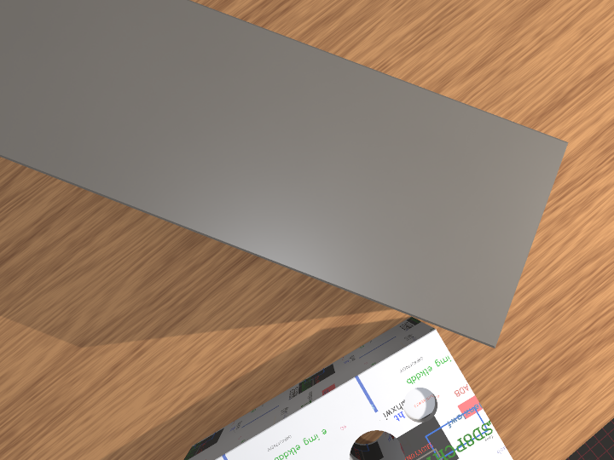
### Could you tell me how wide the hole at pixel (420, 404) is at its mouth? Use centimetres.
2cm.

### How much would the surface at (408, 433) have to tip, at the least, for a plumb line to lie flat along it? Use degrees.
90°.

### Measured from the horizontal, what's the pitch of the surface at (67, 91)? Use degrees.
0°.

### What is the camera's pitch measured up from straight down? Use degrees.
4°.

